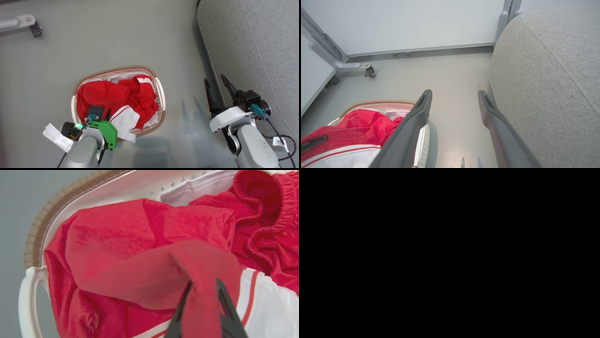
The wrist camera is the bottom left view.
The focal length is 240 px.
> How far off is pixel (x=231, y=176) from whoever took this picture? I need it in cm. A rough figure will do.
about 27 centimeters
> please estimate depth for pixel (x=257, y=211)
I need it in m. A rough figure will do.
about 0.25 meters
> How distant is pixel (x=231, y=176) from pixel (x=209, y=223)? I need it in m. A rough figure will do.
about 0.08 meters
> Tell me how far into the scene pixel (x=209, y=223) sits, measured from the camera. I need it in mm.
about 234 millimeters
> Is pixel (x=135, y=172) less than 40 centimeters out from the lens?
yes
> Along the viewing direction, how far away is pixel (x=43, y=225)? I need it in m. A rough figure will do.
about 0.22 meters
